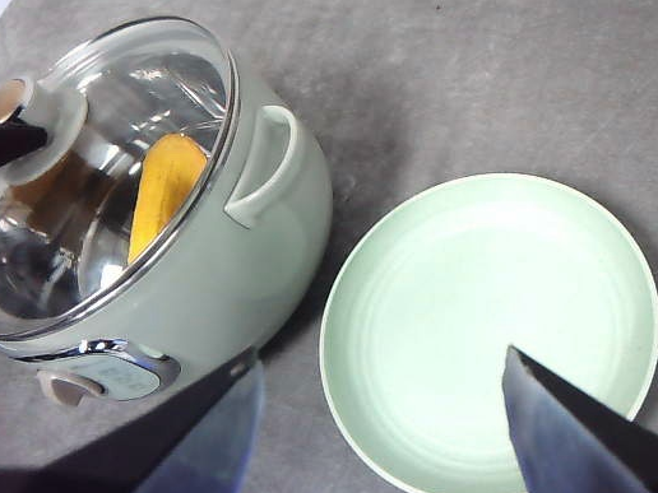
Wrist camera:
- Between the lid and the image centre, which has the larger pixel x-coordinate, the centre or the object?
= the centre
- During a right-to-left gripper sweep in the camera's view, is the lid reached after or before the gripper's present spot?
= after
